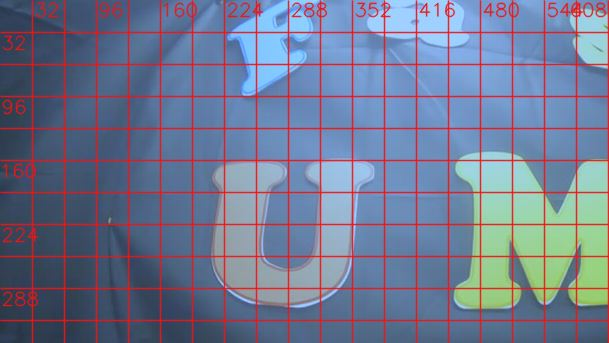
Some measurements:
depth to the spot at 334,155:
681 mm
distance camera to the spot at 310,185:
669 mm
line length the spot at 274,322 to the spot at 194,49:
819 mm
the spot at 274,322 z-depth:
590 mm
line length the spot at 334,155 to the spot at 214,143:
292 mm
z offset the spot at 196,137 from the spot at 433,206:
234 mm
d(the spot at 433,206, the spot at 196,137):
562 mm
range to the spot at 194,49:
900 mm
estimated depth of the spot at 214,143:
788 mm
